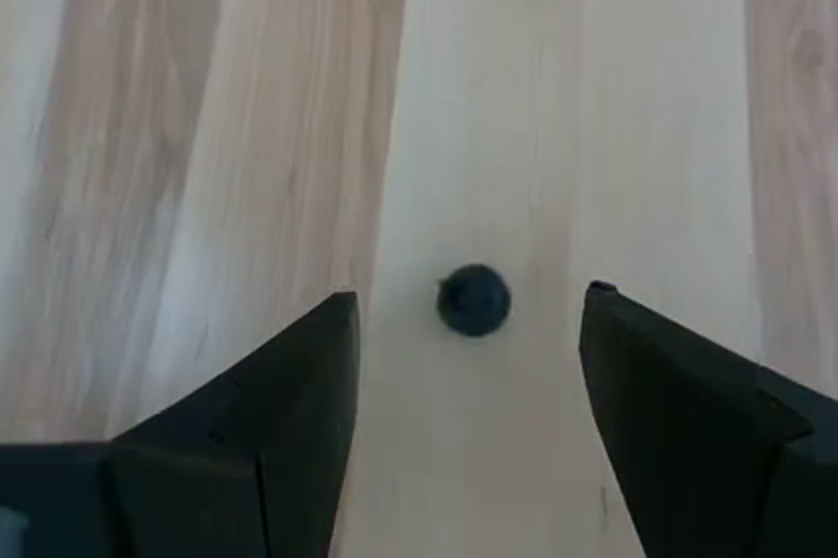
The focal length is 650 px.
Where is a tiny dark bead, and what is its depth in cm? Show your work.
Location: (473, 303)
Edge pixels: (437, 301), (511, 301)
Size in the image = 511 - 437 = 74 px
Real size ~ 1.6 cm
Depth = focal length * real size / size in the image = 650 * 1.6 / 74 = 14.1 cm
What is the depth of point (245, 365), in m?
0.076
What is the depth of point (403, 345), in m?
0.140
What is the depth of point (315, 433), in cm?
7.6
